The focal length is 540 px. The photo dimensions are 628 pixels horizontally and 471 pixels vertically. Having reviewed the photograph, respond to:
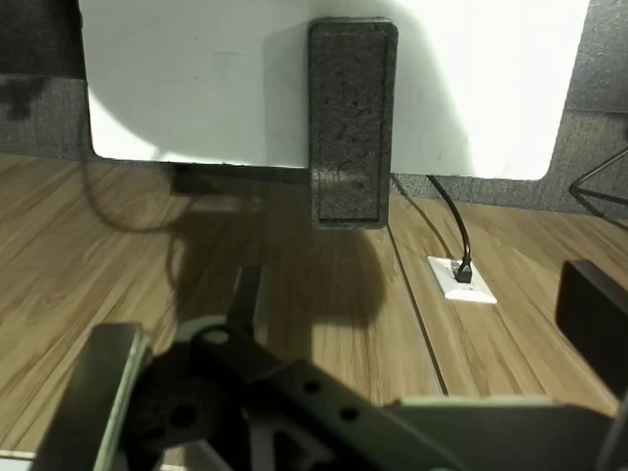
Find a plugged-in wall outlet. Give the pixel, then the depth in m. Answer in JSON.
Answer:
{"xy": [466, 290], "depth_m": 0.908}

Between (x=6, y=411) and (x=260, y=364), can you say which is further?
(x=6, y=411)

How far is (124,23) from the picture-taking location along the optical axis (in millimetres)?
329

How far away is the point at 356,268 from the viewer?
944 mm

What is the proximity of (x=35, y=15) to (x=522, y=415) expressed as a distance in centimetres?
41.0

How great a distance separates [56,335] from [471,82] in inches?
23.03

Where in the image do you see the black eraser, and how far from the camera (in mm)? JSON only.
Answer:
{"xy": [353, 122], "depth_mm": 328}

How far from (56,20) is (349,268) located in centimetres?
64.9

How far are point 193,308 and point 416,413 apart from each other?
27.74 inches

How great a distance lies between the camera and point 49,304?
2.420 ft

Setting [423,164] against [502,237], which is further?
[502,237]

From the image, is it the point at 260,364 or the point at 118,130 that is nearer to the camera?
the point at 260,364

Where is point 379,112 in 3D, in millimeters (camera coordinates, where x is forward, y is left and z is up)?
(327, -40, 75)

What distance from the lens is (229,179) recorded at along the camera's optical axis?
4.393ft

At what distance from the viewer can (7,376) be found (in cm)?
59.9

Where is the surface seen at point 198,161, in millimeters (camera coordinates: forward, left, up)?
(358, 77, 50)

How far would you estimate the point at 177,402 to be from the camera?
114 mm

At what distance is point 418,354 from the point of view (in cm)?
72.1

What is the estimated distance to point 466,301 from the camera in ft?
2.862
